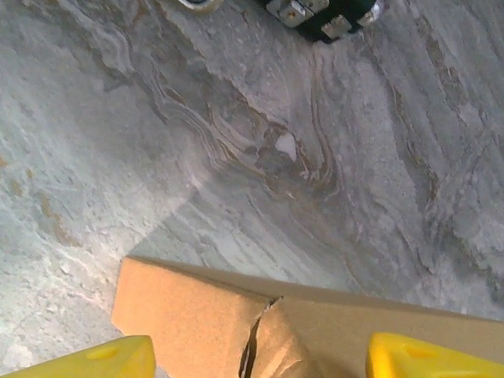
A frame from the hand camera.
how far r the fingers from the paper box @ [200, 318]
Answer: 5.4 cm
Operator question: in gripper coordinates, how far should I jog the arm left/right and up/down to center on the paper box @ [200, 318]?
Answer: 2.1 cm to the left; 2.6 cm down
